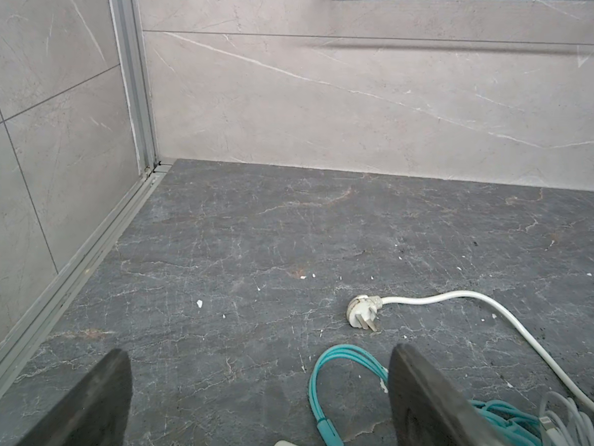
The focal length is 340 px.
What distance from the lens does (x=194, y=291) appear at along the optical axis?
1.350 ft

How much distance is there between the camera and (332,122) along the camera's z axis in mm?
636

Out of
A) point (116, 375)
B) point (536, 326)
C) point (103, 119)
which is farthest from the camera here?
point (103, 119)

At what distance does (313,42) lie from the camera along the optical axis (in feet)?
1.831

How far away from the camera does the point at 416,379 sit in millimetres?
87

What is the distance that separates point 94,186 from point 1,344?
0.238 m

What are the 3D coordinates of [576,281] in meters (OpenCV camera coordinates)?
(0.344, 0.063, 0.476)

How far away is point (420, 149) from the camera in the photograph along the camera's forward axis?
2.161 feet

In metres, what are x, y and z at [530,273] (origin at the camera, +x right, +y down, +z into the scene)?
(0.294, 0.055, 0.480)

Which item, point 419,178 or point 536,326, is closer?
point 536,326

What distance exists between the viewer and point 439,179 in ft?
2.140

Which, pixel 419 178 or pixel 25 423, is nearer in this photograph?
pixel 25 423

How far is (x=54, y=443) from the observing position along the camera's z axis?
0.064 meters

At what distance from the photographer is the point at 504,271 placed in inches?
18.93

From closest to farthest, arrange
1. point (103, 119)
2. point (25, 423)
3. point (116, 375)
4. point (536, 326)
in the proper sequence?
point (116, 375)
point (25, 423)
point (536, 326)
point (103, 119)

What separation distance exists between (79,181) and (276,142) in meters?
0.353

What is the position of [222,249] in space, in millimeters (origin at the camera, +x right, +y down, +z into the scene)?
(-104, 31, 469)

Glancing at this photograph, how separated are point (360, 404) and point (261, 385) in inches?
3.55

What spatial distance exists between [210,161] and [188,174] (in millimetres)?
62

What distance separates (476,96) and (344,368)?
1.617ft

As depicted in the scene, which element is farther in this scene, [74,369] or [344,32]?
[344,32]

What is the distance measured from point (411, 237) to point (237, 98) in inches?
14.93

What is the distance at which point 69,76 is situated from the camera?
1.423 feet
